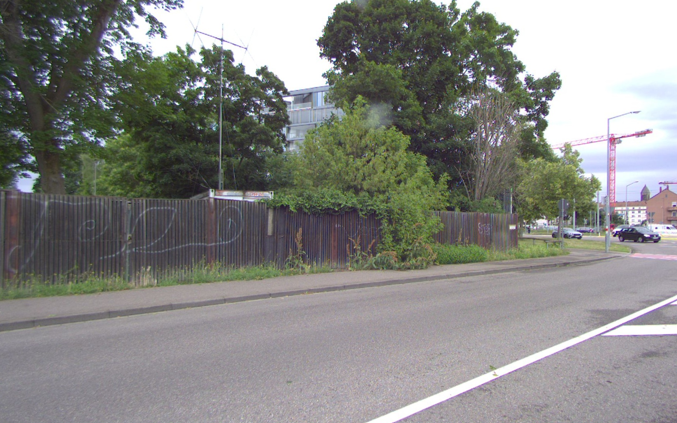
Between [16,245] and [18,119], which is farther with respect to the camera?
[18,119]

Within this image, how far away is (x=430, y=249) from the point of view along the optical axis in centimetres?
1379

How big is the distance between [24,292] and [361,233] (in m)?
9.02

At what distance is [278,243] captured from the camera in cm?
1109

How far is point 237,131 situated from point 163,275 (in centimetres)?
1894

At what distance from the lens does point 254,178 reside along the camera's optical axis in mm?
32325

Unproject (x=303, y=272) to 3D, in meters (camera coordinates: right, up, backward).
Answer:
(-0.98, -1.66, -10.73)

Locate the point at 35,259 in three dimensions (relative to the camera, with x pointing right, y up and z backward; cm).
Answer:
(-624, -96, -776)

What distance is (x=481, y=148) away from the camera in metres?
18.8

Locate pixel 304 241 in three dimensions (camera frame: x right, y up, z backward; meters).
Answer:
(-1.05, -0.90, -11.67)

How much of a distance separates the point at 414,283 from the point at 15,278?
29.1 ft

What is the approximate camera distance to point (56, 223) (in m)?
7.96

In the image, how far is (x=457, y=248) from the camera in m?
15.0

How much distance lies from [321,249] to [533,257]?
10.2 meters

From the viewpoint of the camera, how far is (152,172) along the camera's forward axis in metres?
27.4

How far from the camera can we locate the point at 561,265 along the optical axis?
47.2ft

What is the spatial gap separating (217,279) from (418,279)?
5.36 metres

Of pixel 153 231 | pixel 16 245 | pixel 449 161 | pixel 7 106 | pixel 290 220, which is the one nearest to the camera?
pixel 16 245

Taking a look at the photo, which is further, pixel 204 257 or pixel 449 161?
pixel 449 161

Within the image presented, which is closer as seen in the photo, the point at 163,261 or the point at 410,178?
the point at 163,261

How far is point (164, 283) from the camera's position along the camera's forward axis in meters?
8.57

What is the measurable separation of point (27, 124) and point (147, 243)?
433 inches

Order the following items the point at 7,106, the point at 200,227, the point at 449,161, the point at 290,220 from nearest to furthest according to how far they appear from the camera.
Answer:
the point at 200,227 → the point at 290,220 → the point at 7,106 → the point at 449,161
